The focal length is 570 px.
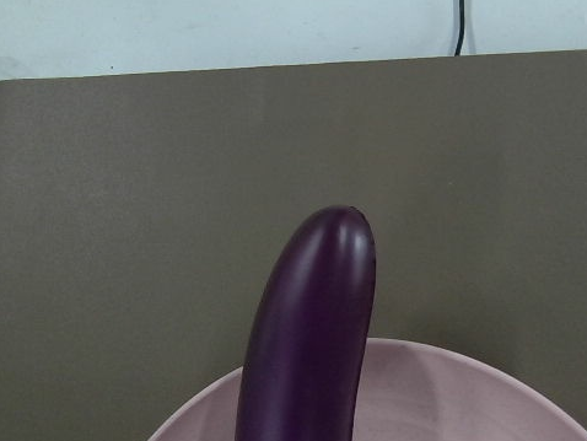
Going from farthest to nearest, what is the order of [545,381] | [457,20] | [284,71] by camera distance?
[457,20] > [284,71] > [545,381]

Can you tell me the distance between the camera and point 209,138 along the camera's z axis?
0.313 metres

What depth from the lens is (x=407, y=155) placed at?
28.3 centimetres

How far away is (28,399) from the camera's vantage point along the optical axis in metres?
0.291

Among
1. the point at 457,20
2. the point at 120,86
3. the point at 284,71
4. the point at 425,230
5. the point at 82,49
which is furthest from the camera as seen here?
the point at 82,49

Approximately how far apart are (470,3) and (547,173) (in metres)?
0.194

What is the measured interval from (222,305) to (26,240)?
4.76 inches

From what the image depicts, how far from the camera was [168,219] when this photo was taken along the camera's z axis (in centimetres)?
30.4

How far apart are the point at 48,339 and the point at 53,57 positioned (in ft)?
0.886

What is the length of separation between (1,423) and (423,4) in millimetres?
372

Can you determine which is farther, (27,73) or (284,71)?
(27,73)

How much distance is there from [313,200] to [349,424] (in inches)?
4.79

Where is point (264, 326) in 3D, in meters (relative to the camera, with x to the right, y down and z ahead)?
(-0.010, 0.037, 0.201)

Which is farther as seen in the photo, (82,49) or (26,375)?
(82,49)

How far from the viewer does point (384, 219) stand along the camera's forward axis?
27.6 cm

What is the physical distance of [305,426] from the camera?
189 millimetres

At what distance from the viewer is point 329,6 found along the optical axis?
17.02 inches

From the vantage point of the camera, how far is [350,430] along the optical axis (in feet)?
0.653

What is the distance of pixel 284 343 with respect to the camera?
19.4cm

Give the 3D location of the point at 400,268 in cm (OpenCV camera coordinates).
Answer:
(5.1, 2.3, 26.6)

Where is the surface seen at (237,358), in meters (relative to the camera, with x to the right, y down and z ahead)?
(-0.026, 0.065, 0.272)

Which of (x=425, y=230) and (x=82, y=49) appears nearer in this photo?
(x=425, y=230)

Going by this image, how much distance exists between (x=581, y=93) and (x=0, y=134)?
32.1 centimetres
